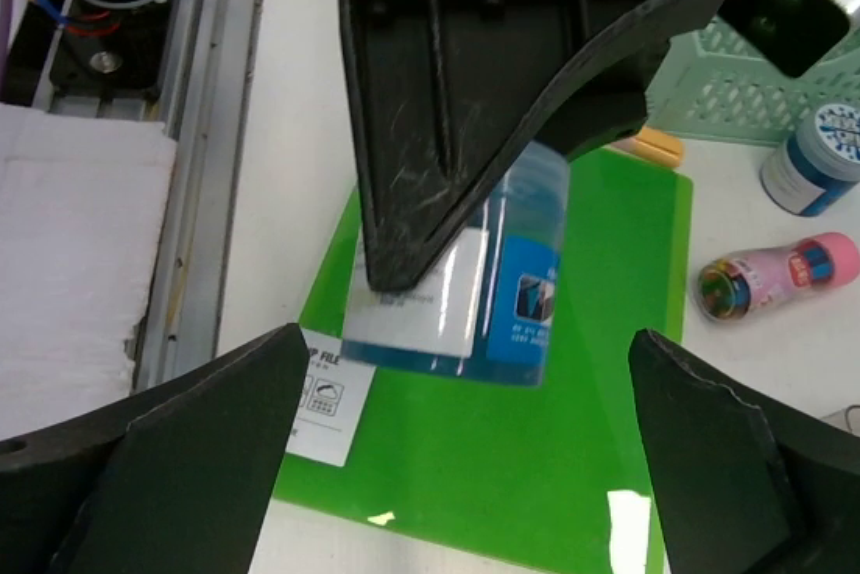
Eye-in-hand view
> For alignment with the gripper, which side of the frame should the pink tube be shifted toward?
left
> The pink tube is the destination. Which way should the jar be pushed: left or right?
right
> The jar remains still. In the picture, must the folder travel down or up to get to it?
up
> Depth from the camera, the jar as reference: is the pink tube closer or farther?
farther
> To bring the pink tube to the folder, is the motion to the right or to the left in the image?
left
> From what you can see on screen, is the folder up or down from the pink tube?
down
